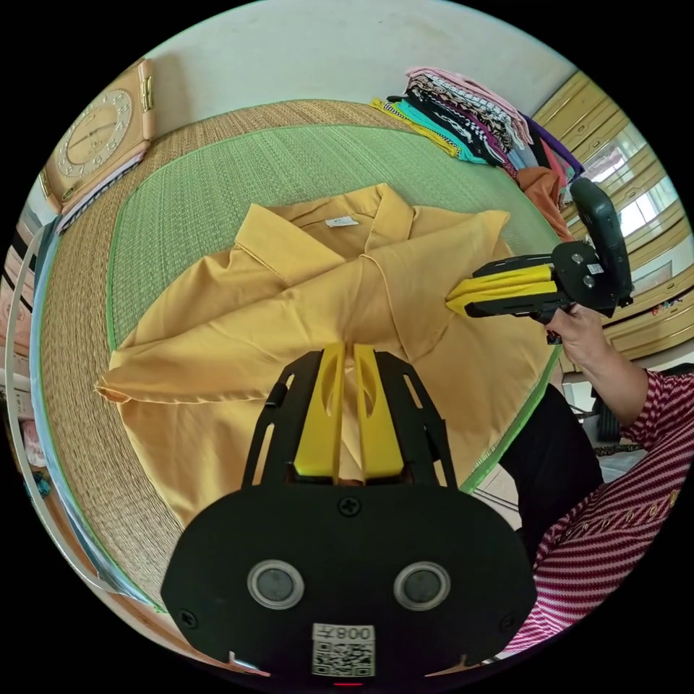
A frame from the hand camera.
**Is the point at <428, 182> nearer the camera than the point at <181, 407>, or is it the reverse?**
The point at <181, 407>.

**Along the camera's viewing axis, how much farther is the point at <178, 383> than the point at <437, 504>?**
~136 mm.

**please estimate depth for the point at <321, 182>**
~329 mm.

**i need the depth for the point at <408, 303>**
~263 mm.

